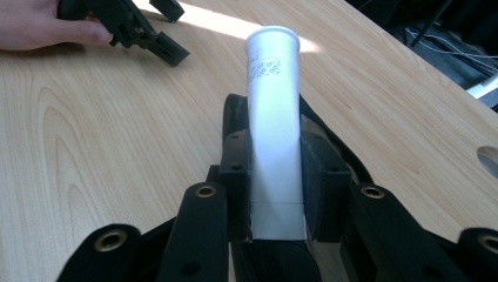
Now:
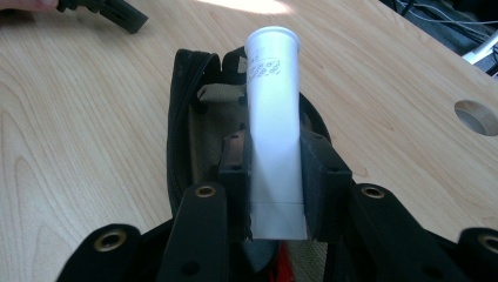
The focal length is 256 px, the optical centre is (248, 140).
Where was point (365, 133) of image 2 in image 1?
[392, 175]
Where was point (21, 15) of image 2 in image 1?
[74, 46]
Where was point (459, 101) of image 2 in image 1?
[481, 147]
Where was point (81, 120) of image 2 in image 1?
[128, 151]
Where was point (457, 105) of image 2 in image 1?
[479, 150]
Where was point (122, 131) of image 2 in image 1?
[166, 163]
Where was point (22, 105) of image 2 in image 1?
[75, 133]
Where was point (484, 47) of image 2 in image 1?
[493, 80]
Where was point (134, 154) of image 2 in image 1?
[177, 187]
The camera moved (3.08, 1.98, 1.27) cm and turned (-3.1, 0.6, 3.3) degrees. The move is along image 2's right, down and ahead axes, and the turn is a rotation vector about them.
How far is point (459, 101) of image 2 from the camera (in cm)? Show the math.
In image 1: (481, 147)
Lens distortion: small
Without the rotation = (481, 147) rotated by (3.1, -0.6, -3.3) degrees = (476, 120)
Parallax in y = 120 - 101 = 19 px
Pixels from centre = 120 - 140 = -20 px
Depth = (focal length * move down - pixels from centre * move ahead) / parallax = (256 * 1.98 - (-20) * 1.27) / 19 = (506.88 - (-25.4)) / 19 = 532.28 / 19 = 28.0 cm
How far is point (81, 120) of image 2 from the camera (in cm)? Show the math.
In image 1: (128, 151)
Lens distortion: small
Without the rotation = (128, 151) rotated by (3.1, -0.6, -3.3) degrees = (125, 144)
Parallax in x = 125 - 81 = 44 px
Pixels from centre = 125 - 248 = -123 px
Depth = (focal length * move right - pixels from centre * move ahead) / parallax = (256 * 3.08 - (-123) * 1.27) / 44 = (788.48 - (-156.21)) / 44 = 944.69 / 44 = 21.5 cm
